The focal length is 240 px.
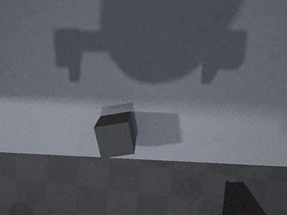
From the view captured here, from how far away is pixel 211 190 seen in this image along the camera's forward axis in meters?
0.216

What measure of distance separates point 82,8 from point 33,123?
0.100m

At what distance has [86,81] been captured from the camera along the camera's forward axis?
0.615ft

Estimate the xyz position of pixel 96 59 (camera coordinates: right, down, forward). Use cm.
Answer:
(-3.6, -3.7, 18.2)

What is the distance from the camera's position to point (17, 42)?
18.0 centimetres

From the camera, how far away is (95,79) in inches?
7.37

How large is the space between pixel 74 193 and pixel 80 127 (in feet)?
0.213

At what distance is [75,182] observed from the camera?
0.711 ft

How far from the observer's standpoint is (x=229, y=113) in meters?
0.193

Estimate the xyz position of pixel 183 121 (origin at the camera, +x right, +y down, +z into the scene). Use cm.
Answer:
(3.2, 1.1, 19.6)

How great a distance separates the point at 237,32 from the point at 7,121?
19.2cm

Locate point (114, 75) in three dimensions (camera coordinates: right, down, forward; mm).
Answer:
(-22, -25, 186)

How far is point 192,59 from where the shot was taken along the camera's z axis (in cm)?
18.1

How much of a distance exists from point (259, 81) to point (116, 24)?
11.5 cm

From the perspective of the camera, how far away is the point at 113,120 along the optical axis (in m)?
0.178

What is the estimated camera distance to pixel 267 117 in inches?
7.60
